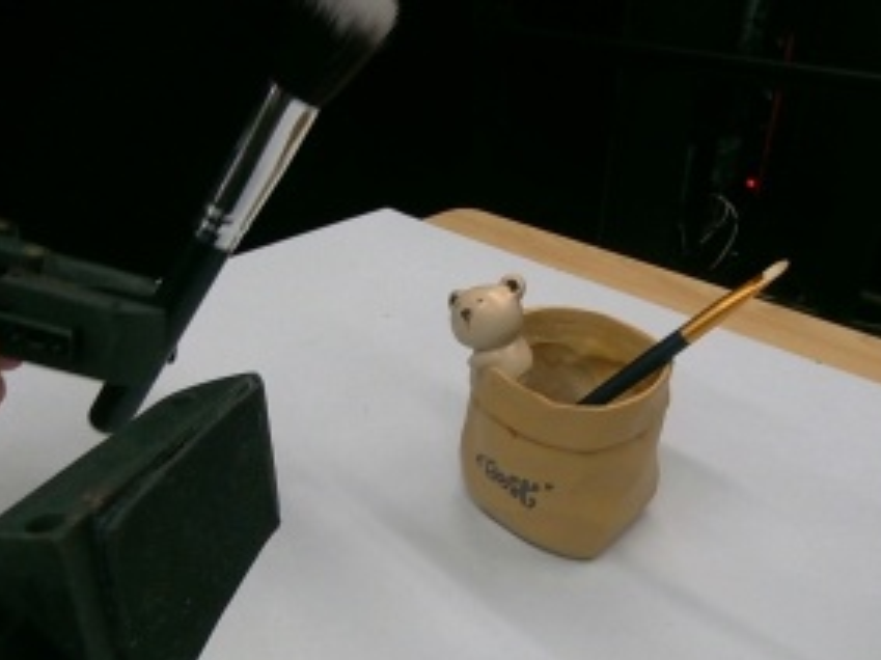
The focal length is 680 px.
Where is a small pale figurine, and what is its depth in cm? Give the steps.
Location: (487, 303)
Edges: (486, 283), (493, 367)
Span in pixels = sqrt((493 - 486)^2 + (367 - 283)^2) = 84 px
True span: about 3.1 cm
Distance = focal length * true span / span in pixels = 680 * 3.1 / 84 = 25.1 cm
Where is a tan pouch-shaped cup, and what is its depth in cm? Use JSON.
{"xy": [561, 459], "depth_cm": 24.4}
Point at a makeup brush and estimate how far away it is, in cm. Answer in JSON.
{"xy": [701, 322], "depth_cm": 24.4}
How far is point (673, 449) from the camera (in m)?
0.332
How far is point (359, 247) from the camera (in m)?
0.541
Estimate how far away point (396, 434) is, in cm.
34.0
